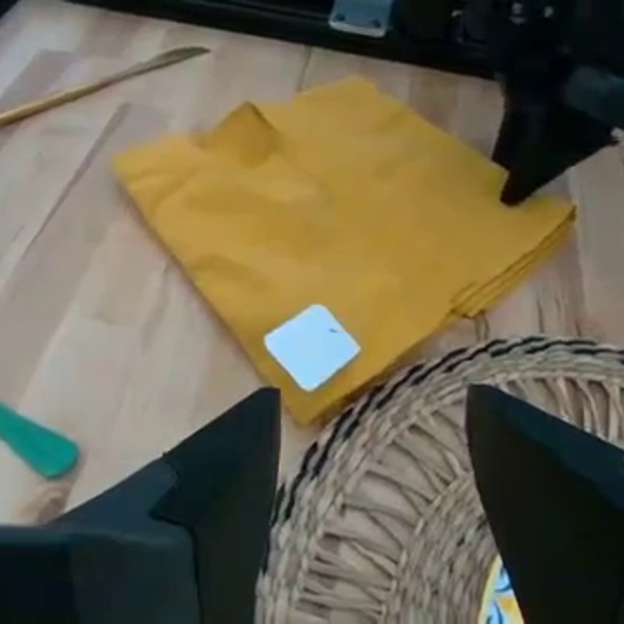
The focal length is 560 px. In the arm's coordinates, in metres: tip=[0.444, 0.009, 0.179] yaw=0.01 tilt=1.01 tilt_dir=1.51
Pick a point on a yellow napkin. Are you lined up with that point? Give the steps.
Yellow napkin: at (325, 205)
Going straight down, the gripper lands at: (310, 601)
Gap right in the picture ≈ 0.005 m
Gap up in the picture ≈ 0.239 m
Picture right, in the arm's axes = (cos(yaw), sin(yaw)) = (cos(0.01), sin(0.01)) = (1.000, 0.010)
Picture up, in the arm's axes = (-sin(yaw), cos(yaw)) = (-0.010, 1.000)
Move = gap right × picture right + gap up × picture up = 0.005 × (1.000, 0.010) + 0.239 × (-0.010, 1.000) = (0.003, 0.239) m
Goal = tip + move = (0.444, 0.009) + (0.003, 0.239) = (0.447, 0.248) m
Distance to move = √(0.003² + 0.239²) = 0.239 m
Lined up (within 0.02 m)? 0.239 ≥ 0.02, so no
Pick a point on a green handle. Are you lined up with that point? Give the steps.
Green handle: at (39, 444)
Going straight down, the gripper lands at: (310, 601)
Gap right in the picture ≈ -0.136 m
Gap up in the picture ≈ 0.068 m
Picture right, in the arm's axes = (cos(yaw), sin(yaw)) = (cos(0.01), sin(0.01)) = (1.000, 0.010)
Picture up, in the arm's axes = (-sin(yaw), cos(yaw)) = (-0.010, 1.000)
Move = gap right × picture right + gap up × picture up = -0.136 × (1.000, 0.010) + 0.068 × (-0.010, 1.000) = (-0.137, 0.067) m
Goal = tip + move = (0.444, 0.009) + (-0.137, 0.067) = (0.307, 0.076) m
Distance to move = √((-0.137)² + 0.067²) = 0.153 m
Lined up (within 0.02 m)? 0.153 ≥ 0.02, so no
